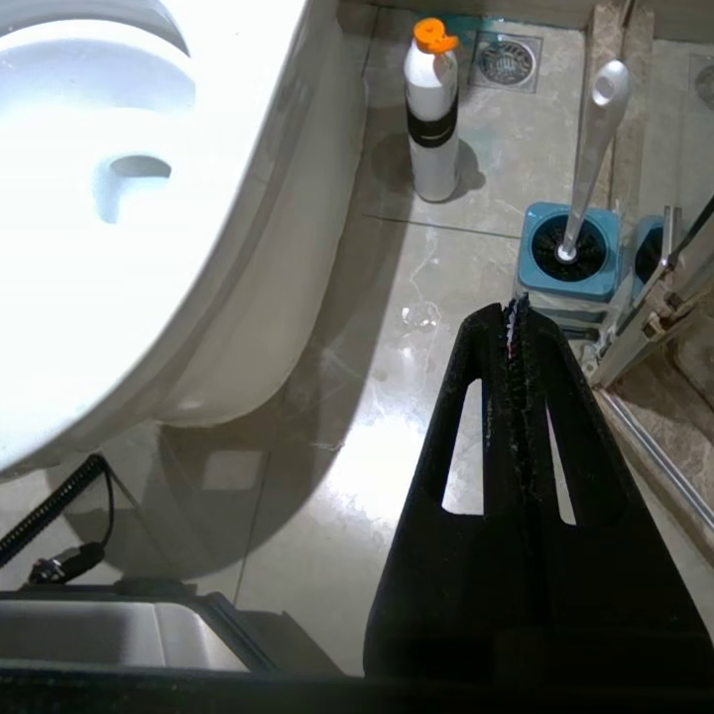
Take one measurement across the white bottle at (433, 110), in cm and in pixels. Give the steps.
True size ≈ 5.4 cm
Edge pixels: (408, 110), (456, 110)
Size in the image = 456 - 408 = 48 px
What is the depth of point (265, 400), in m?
0.79
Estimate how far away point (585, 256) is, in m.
0.66
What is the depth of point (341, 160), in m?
0.82
